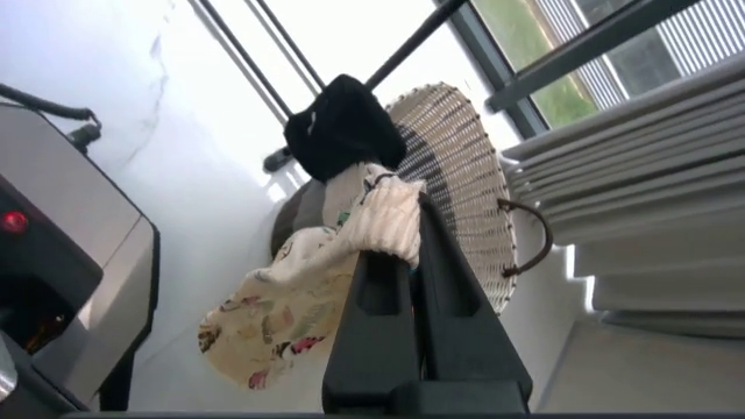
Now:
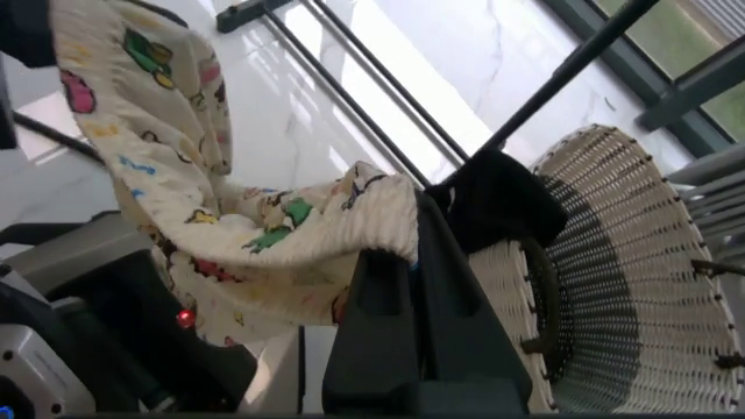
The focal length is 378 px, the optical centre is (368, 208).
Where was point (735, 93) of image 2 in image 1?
[553, 90]
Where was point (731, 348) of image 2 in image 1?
[512, 262]
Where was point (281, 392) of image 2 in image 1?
[130, 300]
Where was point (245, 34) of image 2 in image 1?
out of view
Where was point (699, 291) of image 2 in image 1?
[499, 223]
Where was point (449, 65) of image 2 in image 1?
[333, 19]
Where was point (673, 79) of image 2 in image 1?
[515, 72]
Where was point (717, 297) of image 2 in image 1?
[509, 226]
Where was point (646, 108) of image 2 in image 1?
[494, 93]
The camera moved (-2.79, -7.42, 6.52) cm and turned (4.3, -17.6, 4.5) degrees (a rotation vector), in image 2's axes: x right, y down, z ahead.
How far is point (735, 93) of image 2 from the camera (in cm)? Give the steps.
Same point in image 1: (553, 90)
Lens distortion: too large to triangulate
Depth by eye: about 107.2 cm
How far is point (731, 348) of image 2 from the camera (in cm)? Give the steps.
Same point in image 1: (512, 262)
Lens distortion: too large to triangulate
Depth by eye: about 52.0 cm
